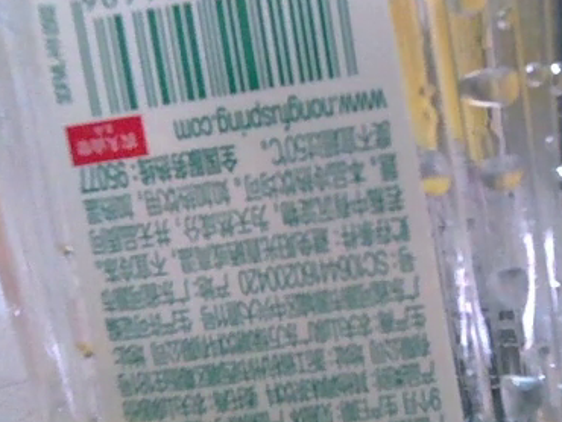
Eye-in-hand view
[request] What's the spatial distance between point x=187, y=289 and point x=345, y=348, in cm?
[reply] About 1.7 centimetres.
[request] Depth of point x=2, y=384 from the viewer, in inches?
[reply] About 11.9 inches.
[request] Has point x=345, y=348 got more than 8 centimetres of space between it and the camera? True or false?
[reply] False.
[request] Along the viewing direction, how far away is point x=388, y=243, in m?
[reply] About 0.060 metres.
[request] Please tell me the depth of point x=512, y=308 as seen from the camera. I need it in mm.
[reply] About 66 millimetres.
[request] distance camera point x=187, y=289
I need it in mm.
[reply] About 62 millimetres.
